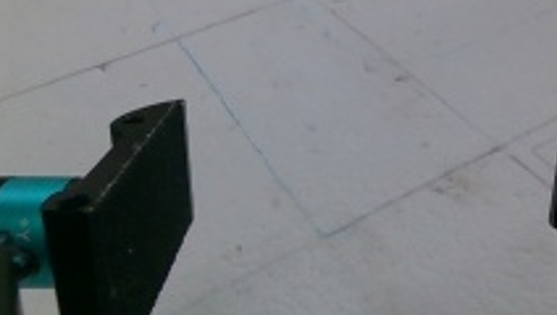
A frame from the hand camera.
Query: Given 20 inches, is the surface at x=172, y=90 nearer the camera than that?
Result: Yes
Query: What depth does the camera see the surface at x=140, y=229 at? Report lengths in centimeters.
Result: Around 8.6 centimeters.
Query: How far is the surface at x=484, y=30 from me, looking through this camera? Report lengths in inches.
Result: 9.0 inches or so.
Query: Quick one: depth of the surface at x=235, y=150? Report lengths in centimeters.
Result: I'd estimate 19.6 centimeters.
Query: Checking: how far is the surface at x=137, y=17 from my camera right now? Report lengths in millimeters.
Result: 274 millimeters, roughly.
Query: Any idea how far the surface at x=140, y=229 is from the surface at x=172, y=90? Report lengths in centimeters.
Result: Roughly 14.7 centimeters.
